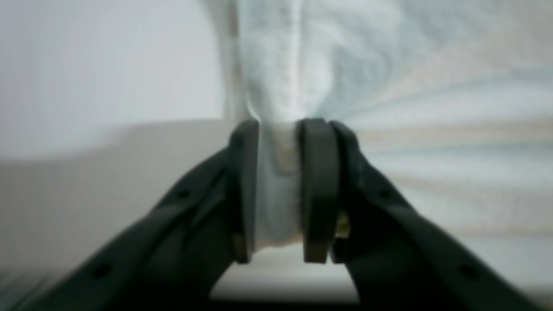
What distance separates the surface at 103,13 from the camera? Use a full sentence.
The camera sees the surface at 103,13 at a depth of 11.8cm.
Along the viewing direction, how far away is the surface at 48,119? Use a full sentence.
The surface at 48,119 has a depth from the camera of 13.5cm.
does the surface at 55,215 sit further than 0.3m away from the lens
No.
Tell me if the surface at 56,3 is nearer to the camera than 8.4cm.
No.
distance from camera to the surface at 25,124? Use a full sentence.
In camera coordinates, the surface at 25,124 has a depth of 13.9cm.
